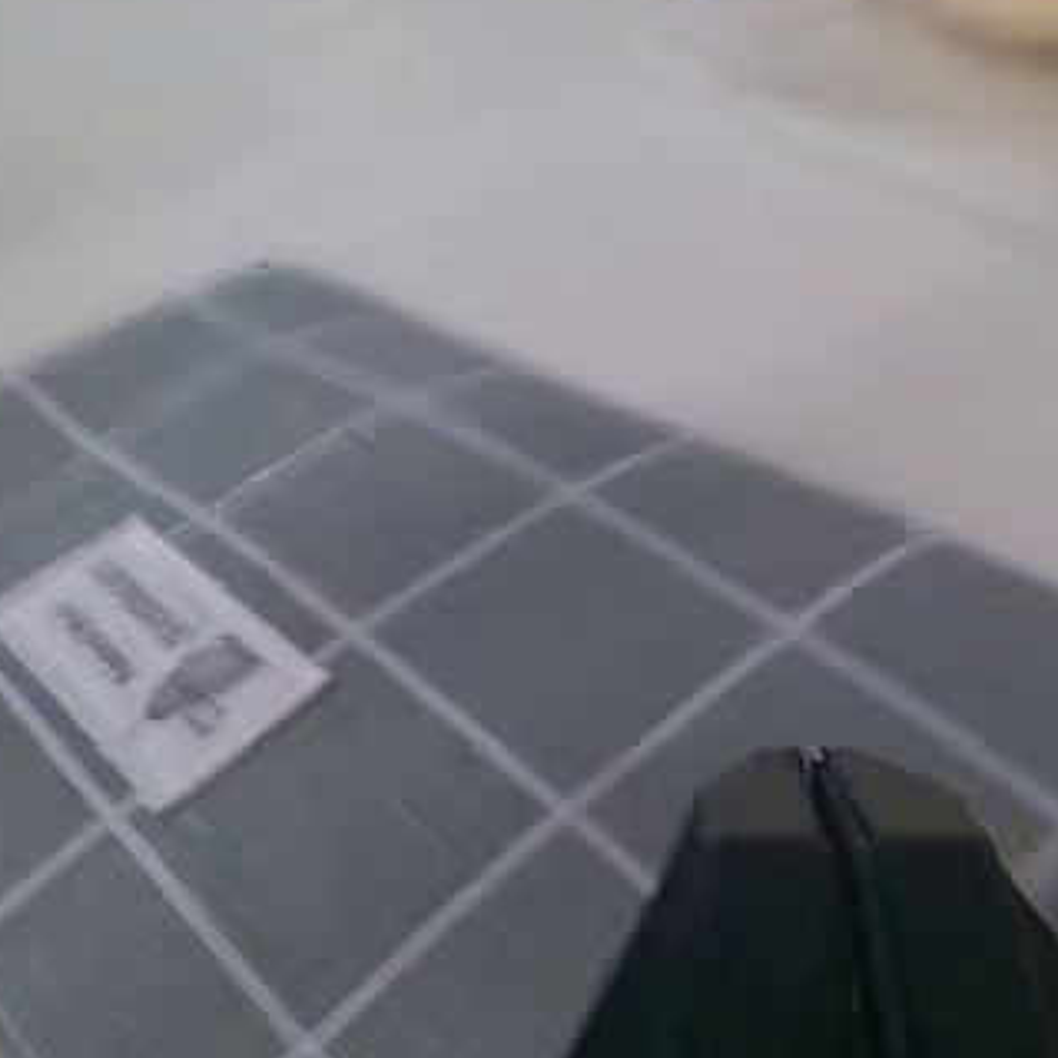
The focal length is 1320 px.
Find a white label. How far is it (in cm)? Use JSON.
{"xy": [174, 678], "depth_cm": 17.2}
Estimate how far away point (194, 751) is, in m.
0.16
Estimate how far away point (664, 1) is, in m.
0.39
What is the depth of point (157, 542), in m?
0.19
